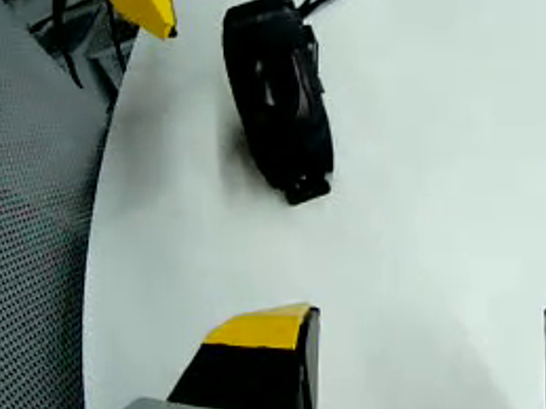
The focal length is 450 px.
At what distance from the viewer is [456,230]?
20.1 centimetres

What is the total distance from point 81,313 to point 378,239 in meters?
0.190

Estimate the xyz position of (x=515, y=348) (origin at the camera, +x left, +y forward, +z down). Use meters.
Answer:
(-0.092, 0.157, 0.064)

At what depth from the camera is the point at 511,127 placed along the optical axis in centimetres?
22.9

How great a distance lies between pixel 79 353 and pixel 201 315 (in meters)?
0.097

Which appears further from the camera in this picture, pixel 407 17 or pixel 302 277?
pixel 407 17

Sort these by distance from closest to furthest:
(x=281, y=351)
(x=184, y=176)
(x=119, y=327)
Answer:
1. (x=281, y=351)
2. (x=119, y=327)
3. (x=184, y=176)

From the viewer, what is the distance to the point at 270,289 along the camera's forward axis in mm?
213

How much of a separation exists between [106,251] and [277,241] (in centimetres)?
10.8

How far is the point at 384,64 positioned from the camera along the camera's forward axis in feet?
0.980

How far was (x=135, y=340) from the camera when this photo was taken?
0.215m

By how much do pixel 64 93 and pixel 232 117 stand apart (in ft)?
0.478

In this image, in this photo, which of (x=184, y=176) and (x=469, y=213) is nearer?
(x=469, y=213)

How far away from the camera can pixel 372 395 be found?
0.552 feet

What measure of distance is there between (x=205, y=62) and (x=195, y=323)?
9.21 inches

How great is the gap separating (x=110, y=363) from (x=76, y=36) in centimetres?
134.4

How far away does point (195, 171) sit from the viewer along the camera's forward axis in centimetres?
28.1

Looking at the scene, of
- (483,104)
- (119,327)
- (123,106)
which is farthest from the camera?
(123,106)

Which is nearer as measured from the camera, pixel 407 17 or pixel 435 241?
pixel 435 241

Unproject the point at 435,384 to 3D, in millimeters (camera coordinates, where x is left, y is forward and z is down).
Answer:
(-58, 162, 75)

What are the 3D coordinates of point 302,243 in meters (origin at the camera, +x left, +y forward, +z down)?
(-0.014, 0.224, 0.019)

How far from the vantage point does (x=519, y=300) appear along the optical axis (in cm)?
16.9

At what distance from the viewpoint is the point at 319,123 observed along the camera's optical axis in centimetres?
22.4
